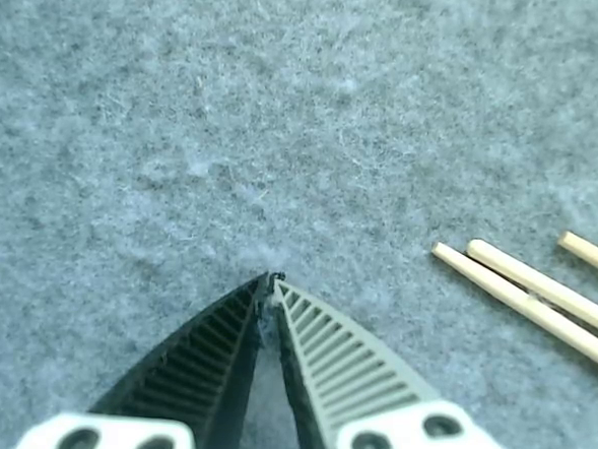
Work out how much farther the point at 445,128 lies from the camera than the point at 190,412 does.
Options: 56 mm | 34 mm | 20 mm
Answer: 56 mm
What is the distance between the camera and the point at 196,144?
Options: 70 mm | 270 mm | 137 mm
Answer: 137 mm
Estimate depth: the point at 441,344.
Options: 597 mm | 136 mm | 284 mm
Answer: 136 mm
